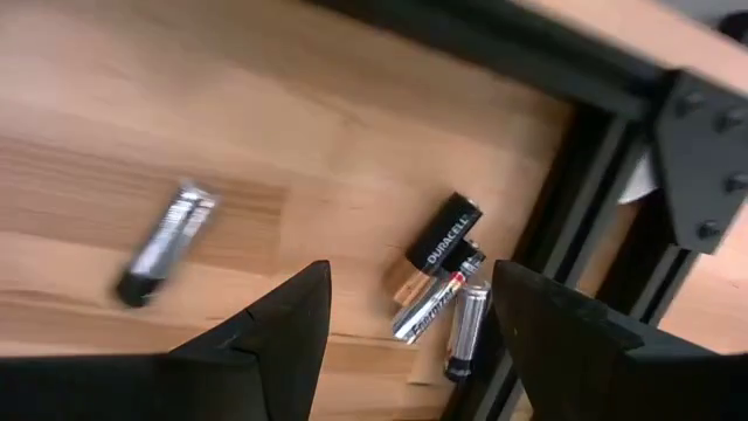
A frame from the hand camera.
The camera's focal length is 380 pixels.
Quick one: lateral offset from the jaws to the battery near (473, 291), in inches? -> right: 1.1
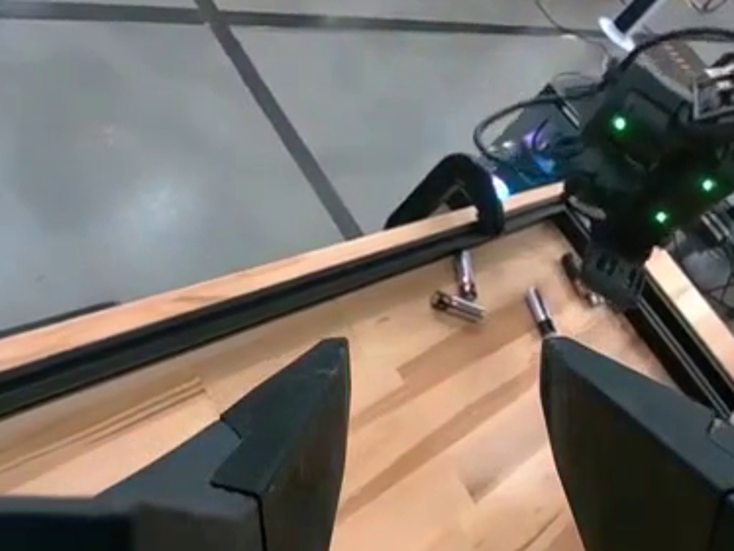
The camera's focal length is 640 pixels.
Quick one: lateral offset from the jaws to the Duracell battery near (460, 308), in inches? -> right: 1.7
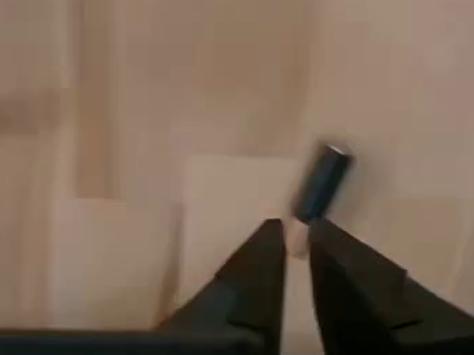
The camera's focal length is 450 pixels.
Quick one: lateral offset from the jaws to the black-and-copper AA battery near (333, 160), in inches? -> right: 0.7
